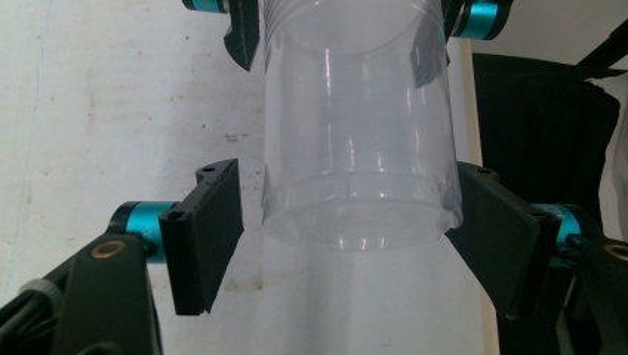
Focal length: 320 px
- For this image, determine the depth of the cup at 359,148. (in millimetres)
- 89 mm.
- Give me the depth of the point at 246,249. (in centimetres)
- 20.4 cm.
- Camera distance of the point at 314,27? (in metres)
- 0.098 m.
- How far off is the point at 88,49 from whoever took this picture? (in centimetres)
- 23.1 cm.
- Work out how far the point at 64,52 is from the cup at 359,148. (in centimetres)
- 25.2 cm.
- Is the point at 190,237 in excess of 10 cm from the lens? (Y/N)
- N.
